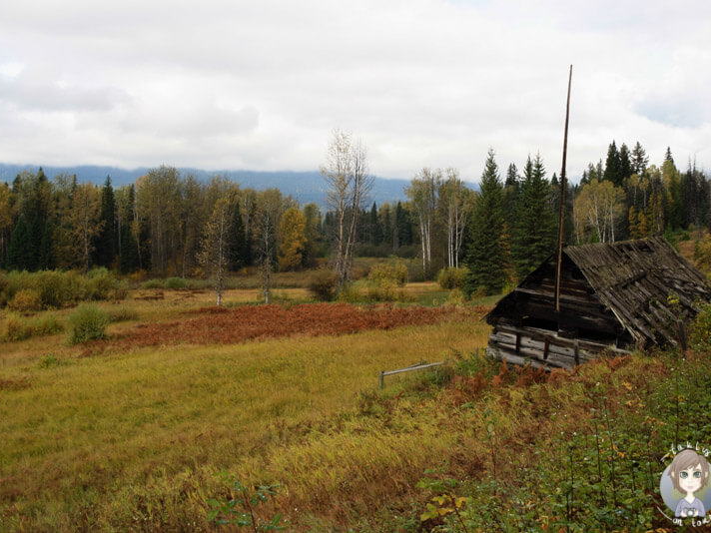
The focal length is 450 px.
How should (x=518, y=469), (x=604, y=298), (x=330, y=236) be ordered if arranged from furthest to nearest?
(x=330, y=236) → (x=604, y=298) → (x=518, y=469)

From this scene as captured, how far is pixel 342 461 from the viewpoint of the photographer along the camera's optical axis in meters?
7.69

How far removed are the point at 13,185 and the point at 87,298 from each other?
4650 centimetres

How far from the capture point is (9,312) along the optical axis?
1535 inches

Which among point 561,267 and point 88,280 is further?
point 88,280

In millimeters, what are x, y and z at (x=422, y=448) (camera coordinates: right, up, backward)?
(1100, -2988, -7349)

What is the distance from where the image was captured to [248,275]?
72980 millimetres

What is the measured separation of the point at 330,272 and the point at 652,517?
4176cm

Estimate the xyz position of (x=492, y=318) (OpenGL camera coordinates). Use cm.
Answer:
(405, -155, -1333)

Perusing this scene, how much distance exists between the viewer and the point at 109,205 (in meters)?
74.6

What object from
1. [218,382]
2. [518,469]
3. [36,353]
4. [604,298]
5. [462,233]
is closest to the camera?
[518,469]

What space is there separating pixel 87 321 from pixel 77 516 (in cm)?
2391

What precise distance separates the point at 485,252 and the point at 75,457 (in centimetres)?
4280

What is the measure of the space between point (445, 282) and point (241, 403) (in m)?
40.3

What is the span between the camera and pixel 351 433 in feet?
32.4

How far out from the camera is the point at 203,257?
5159 cm

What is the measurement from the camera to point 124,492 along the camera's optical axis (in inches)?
337

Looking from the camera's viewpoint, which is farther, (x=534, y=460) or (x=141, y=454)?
(x=141, y=454)

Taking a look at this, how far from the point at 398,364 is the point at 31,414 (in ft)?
43.6

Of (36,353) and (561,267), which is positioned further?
(36,353)

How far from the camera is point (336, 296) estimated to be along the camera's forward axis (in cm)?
4275

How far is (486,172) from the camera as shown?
55685mm

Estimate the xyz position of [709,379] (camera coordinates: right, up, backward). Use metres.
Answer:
(4.63, -1.49, -5.98)
